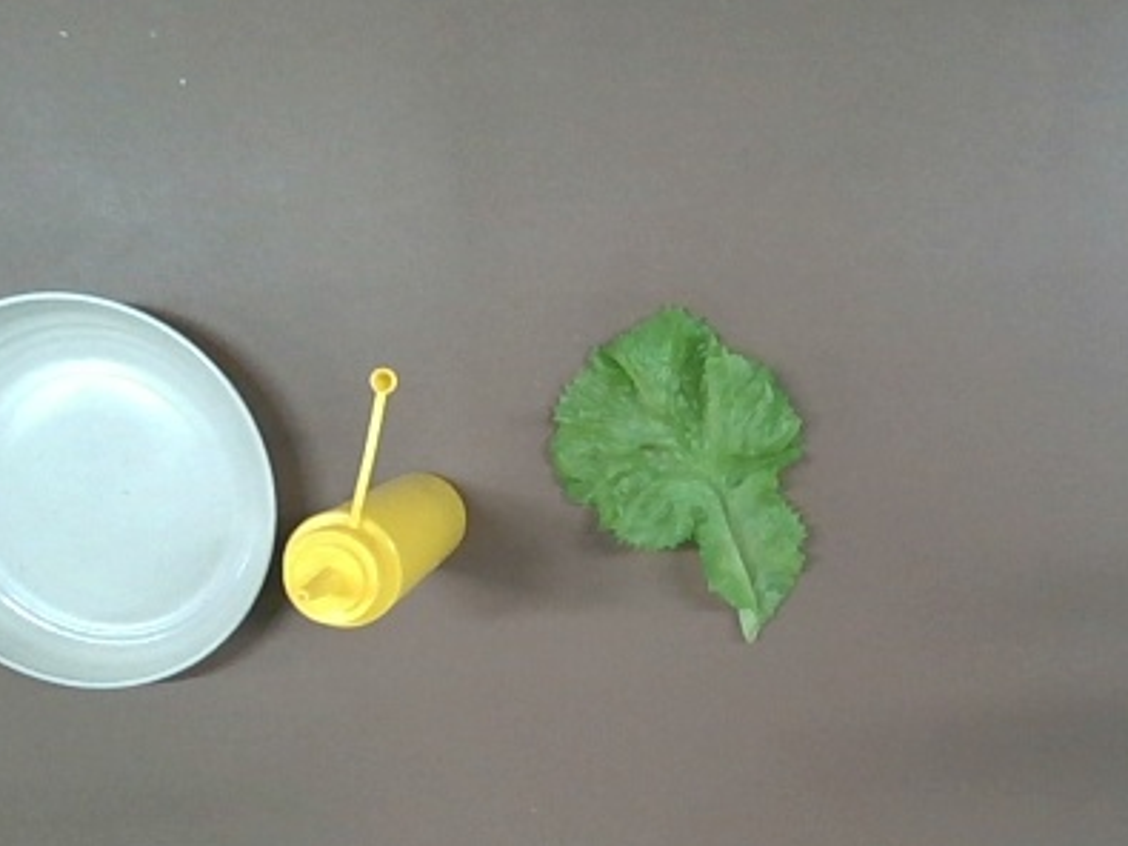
Would a person carrying the lettuce leaf over to the yellow plastic squeeze bottle have to move it toward the right or the left side of the photo?
=> Left
Does the lettuce leaf measure over 82 millimetres across? Return a boolean.
=> True
